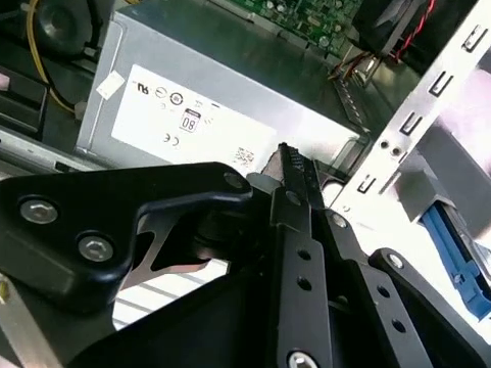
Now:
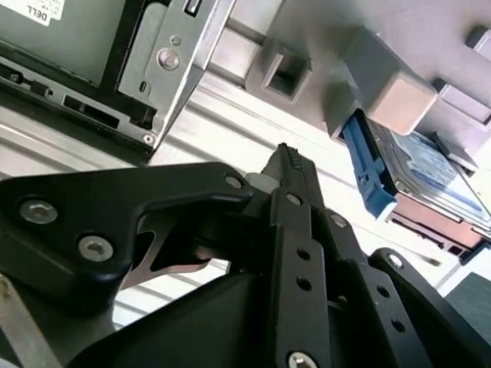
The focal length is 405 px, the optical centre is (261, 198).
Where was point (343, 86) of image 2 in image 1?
[419, 173]
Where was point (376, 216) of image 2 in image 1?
[479, 318]
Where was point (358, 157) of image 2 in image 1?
[447, 252]
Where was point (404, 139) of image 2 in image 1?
hidden
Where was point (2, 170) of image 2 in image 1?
hidden
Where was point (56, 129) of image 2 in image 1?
hidden
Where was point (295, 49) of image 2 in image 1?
hidden
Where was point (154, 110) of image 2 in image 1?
hidden
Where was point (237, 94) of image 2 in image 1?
hidden
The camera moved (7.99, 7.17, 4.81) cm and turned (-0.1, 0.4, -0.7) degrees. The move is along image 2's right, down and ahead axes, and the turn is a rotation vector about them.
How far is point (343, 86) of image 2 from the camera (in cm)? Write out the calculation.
In image 1: (419, 173)
Lens distortion: small
Corrected for the turn = (419, 173) rotated by (0.1, -0.4, 0.7) degrees = (416, 174)
Shift in y = 174 - 86 = 88 px
Pixels from centre = 174 - 198 = -24 px
Depth = (focal length * move down - pixels from centre * move ahead) / shift = (405 * 7.17 - (-24) * 4.81) / 88 = (2903.85 - (-115.44)) / 88 = 3019.29 / 88 = 34.3 cm
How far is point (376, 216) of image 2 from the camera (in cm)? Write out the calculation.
In image 1: (479, 318)
Lens distortion: small
Corrected for the turn = (479, 318) rotated by (0.1, -0.4, 0.7) degrees = (474, 319)
Shift in y = 319 - 216 = 103 px
Pixels from centre = 319 - 198 = 121 px
Depth = (focal length * move down - pixels from centre * move ahead) / shift = (405 * 7.17 - 121 * 4.81) / 103 = (2903.85 - 582.01) / 103 = 2321.84 / 103 = 22.5 cm
